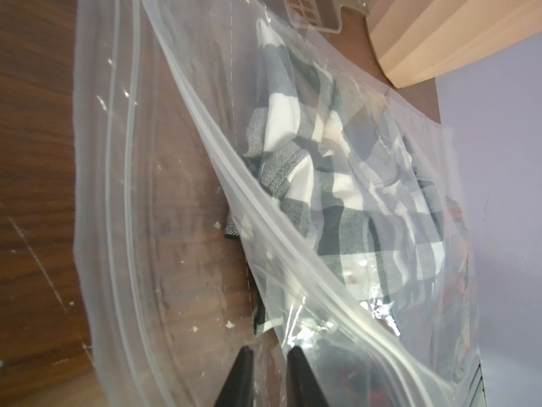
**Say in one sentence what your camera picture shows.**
A clear plastic bag with checked fabric inside it lies on a brown wooden surface, with the dark tips of your gripper at the bottom edge.

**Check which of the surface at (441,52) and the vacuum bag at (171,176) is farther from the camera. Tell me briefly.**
That would be the surface at (441,52).

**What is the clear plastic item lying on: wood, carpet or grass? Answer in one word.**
Wood

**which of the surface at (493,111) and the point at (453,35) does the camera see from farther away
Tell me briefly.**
The surface at (493,111) is further.

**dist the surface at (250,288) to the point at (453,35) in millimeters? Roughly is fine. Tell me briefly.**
About 359 millimeters.

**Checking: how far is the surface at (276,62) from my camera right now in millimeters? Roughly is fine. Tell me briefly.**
Roughly 169 millimeters.

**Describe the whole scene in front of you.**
A large transparent bag with a ridged strip along its opening lies on a dark brown wood-grain surface, holding crumpled black, grey and white checked fabric. At the top are a tan object and part of a pale plastic item with openings in it, and a pale lavender surface fills the right side. Two dark gripper tips point in from the bottom edge.

